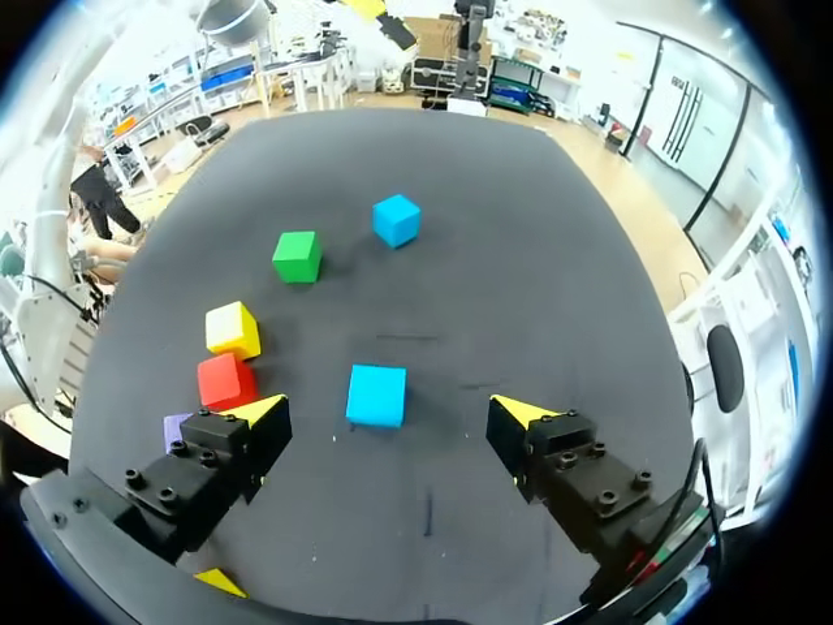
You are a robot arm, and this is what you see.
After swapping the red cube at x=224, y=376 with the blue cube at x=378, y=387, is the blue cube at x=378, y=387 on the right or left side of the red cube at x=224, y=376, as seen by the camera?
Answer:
left
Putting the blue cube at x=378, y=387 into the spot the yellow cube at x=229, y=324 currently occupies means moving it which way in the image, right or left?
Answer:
left
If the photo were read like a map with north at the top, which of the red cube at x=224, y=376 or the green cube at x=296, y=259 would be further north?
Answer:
the green cube
